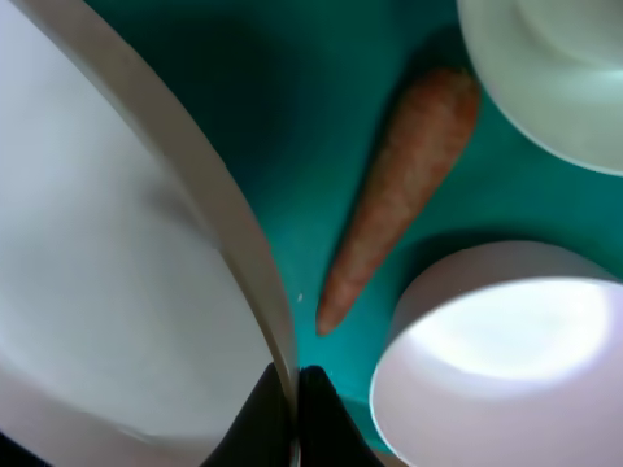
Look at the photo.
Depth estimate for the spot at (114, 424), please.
~14.4 centimetres
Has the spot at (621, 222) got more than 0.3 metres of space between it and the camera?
nope
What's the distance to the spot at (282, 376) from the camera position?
~7.9 centimetres
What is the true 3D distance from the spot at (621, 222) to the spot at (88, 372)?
~21.3 centimetres
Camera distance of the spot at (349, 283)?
~18.7 centimetres
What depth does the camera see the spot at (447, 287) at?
~16.6 centimetres
